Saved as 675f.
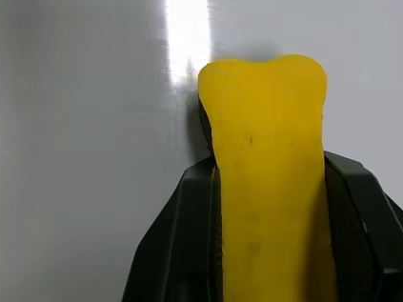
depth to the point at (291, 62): 3.6in
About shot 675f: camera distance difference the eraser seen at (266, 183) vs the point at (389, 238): 0.9in
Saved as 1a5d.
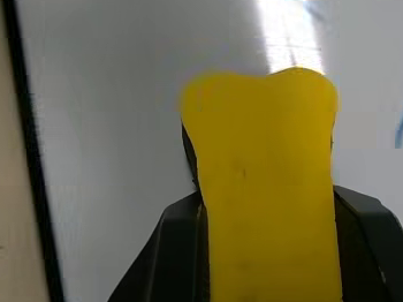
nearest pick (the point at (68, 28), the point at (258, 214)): the point at (258, 214)
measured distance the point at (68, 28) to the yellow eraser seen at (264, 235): 3.4in
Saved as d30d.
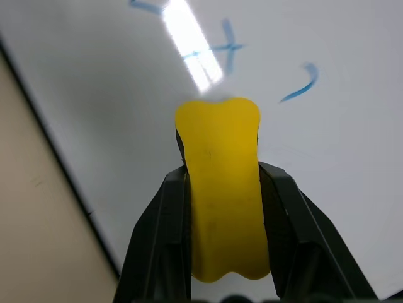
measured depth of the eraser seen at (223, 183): 3.4in
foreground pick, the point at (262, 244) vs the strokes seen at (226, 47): the point at (262, 244)
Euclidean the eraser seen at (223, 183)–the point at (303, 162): 2.5in
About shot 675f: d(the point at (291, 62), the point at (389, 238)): 1.9in
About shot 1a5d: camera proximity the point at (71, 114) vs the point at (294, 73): the point at (294, 73)
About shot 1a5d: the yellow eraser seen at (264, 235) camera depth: 3.2in
